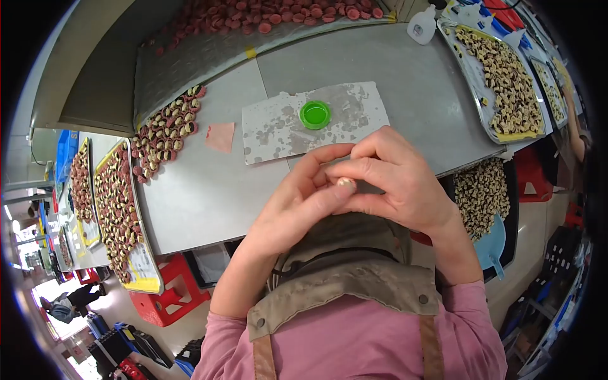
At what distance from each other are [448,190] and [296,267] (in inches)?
16.82

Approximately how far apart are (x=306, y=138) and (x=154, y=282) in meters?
0.452

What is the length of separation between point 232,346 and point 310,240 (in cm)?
24.5

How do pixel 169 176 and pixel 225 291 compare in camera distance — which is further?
pixel 169 176

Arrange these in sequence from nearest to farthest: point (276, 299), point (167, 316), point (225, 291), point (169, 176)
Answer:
point (276, 299) < point (225, 291) < point (169, 176) < point (167, 316)

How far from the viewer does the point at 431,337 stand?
12.4 cm

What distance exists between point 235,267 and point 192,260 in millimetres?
724

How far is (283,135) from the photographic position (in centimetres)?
24.1

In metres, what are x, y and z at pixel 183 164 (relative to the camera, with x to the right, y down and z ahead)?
(-0.199, -0.052, 0.281)

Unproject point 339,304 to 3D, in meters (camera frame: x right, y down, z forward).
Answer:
(0.043, 0.124, 0.196)

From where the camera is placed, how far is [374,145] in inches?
6.27

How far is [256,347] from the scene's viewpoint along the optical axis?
0.164 meters

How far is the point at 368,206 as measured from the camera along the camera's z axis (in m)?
0.176

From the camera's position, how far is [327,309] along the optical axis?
0.193 metres

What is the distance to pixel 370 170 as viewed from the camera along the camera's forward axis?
0.522 feet

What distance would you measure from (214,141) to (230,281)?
0.682ft

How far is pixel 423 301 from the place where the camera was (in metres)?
0.164

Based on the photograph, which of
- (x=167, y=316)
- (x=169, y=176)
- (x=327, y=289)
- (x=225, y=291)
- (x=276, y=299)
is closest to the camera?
(x=327, y=289)

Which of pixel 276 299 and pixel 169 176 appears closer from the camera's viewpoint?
pixel 276 299

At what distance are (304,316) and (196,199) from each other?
0.777 feet

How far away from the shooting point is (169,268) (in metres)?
1.050

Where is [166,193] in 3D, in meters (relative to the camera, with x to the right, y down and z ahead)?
(-0.245, -0.005, 0.292)
